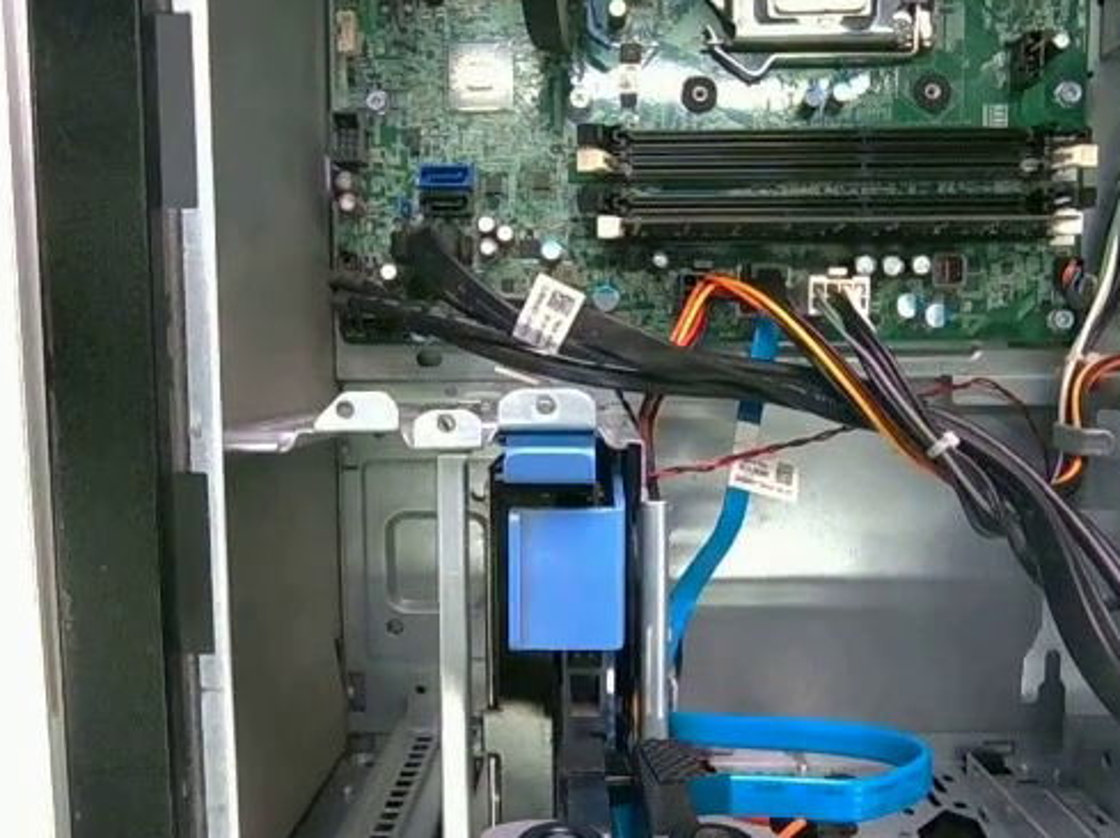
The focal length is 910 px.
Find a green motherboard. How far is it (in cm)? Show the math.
Pixel: (443, 81)
Opposite edges: (333, 107), (1084, 107)
Apparent size = 1084 - 333 = 751 px
True size: about 24.5 cm
Distance = focal length * true size / apparent size = 910 * 24.5 / 751 = 29.7 cm
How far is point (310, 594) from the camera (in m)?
0.283
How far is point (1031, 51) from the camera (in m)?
0.287
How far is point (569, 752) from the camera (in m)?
0.161
